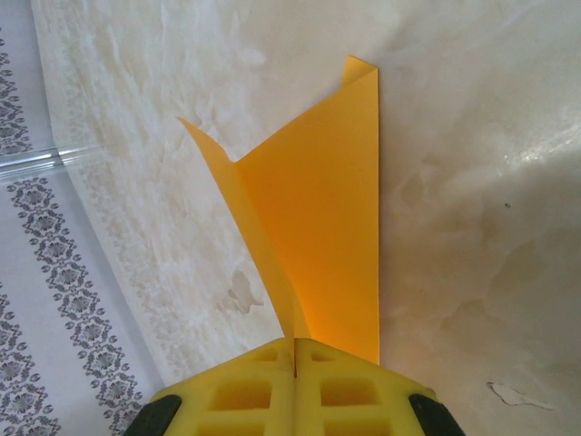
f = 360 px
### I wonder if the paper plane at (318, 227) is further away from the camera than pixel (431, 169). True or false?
True.

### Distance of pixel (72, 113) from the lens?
0.467 m.

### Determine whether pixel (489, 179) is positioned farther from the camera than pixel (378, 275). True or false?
False.

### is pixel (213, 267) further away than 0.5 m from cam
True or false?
False.

